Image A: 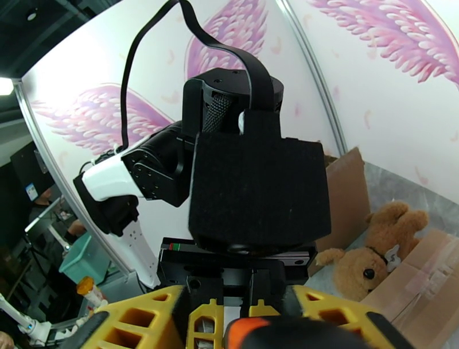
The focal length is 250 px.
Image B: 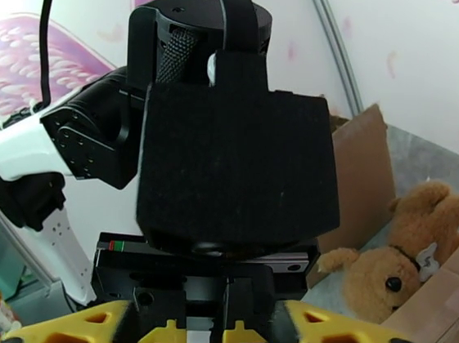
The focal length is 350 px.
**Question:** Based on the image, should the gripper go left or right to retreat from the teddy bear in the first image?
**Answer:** Left.

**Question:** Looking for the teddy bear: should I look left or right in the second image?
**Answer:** Right.

